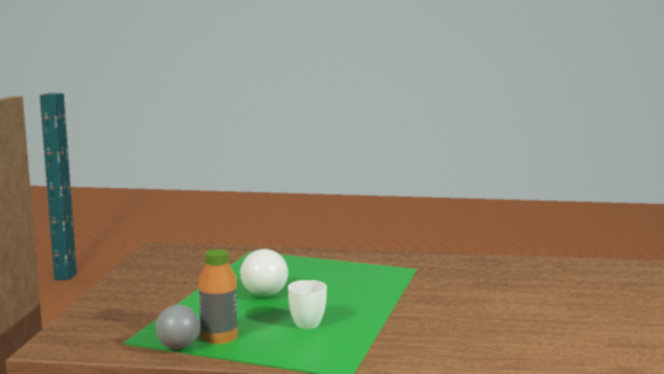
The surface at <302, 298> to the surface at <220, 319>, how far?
About 0.115 m
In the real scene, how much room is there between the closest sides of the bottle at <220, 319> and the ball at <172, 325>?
About 0.006 m
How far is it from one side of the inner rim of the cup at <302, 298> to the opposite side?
About 0.051 m
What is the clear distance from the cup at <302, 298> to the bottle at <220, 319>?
About 0.074 m
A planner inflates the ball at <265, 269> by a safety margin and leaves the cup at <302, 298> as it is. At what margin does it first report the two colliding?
About 0.067 m
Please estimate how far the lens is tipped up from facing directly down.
About 77 deg
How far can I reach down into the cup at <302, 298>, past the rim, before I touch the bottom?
About 0.050 m
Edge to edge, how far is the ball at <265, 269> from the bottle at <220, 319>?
About 0.098 m
